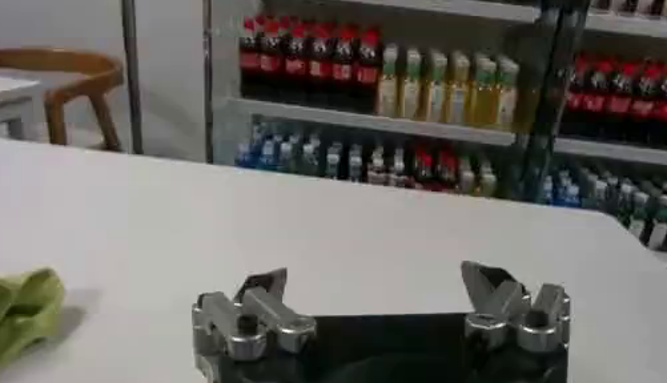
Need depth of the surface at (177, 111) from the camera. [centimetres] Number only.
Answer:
205.3
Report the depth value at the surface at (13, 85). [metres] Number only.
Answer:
1.051
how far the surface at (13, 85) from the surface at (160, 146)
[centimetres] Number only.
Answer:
109.4
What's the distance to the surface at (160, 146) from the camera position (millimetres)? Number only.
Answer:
2141
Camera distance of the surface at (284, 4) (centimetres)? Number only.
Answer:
157.3
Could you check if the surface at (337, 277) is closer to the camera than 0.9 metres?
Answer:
Yes.
